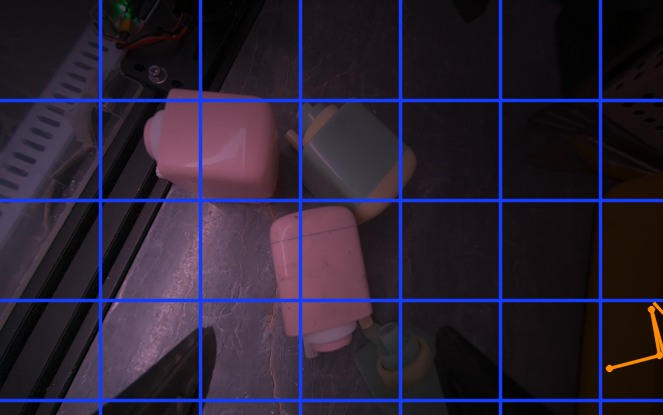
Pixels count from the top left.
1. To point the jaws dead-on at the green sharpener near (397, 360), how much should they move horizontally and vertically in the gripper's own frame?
The move is 2 inches right and 2 inches down.
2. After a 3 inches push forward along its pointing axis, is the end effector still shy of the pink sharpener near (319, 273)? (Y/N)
N
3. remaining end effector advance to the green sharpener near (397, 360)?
Roughly 1 inch ahead of the tips.
